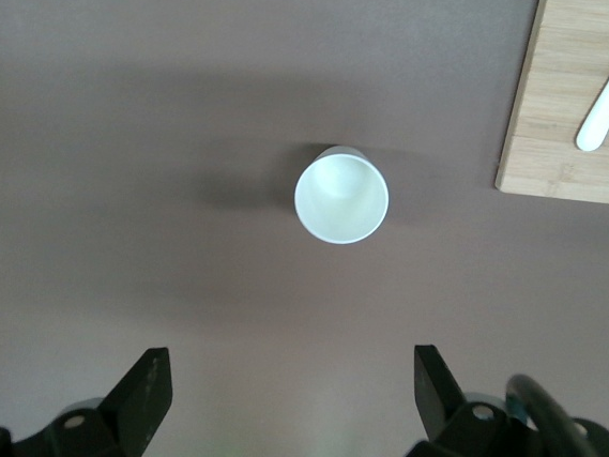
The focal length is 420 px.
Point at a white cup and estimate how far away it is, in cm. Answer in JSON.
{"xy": [341, 189], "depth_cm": 40.4}
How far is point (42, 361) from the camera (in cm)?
51.5
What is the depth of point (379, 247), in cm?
43.8
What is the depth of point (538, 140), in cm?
37.7
